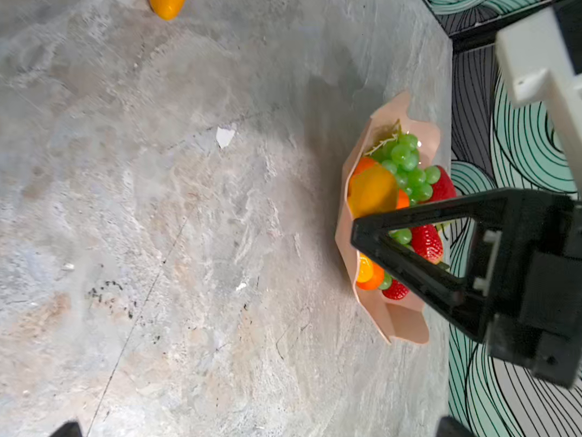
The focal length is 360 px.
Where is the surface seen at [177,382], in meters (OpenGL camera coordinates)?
(-0.080, -0.106, -0.244)

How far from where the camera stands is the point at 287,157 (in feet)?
1.13

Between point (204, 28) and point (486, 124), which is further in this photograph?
point (486, 124)

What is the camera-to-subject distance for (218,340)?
0.898ft

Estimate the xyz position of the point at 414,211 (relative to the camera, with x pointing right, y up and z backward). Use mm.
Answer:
(61, 3, -189)

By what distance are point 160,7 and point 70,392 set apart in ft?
0.73

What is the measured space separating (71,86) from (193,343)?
173 mm

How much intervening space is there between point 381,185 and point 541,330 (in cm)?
19.3

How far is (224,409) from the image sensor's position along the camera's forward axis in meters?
0.28

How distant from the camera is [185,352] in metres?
0.25

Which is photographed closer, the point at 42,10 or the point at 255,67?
the point at 42,10

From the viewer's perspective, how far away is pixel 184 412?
0.25m

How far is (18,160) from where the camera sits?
176 millimetres

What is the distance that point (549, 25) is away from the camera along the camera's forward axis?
16.2cm

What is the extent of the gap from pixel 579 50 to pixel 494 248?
8.1cm

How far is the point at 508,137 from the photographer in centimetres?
71.2

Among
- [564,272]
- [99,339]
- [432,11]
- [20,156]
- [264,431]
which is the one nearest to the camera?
[564,272]

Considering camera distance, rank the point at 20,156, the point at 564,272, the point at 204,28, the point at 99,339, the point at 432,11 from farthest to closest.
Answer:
the point at 432,11 > the point at 204,28 > the point at 99,339 > the point at 20,156 > the point at 564,272

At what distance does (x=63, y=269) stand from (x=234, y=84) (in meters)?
0.18

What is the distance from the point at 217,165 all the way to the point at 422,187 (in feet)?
0.78

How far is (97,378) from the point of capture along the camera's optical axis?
203mm

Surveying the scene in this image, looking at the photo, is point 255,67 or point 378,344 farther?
point 378,344

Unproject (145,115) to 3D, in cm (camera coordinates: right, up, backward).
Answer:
(-9.6, 6.2, -23.1)
